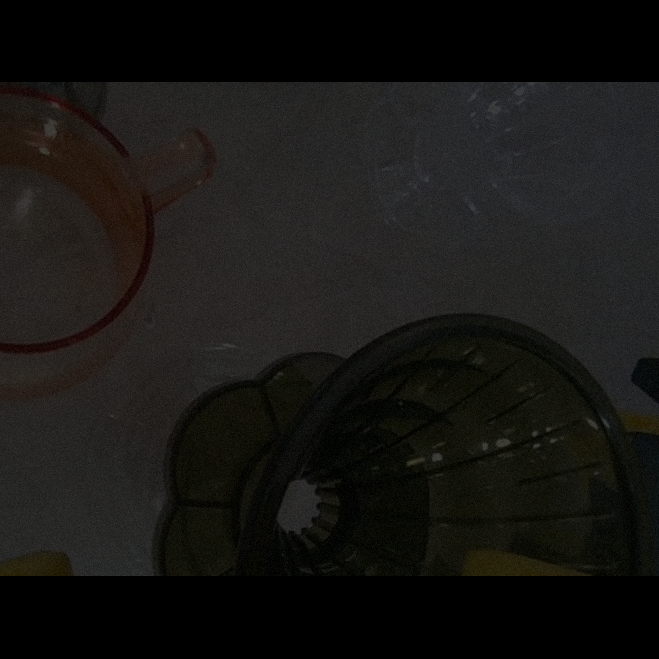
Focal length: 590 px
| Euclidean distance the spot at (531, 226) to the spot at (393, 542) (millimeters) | 270 |
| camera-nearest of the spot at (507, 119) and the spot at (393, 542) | spot at (393, 542) |
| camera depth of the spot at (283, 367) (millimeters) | 181 |
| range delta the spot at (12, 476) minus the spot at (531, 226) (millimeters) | -168 |
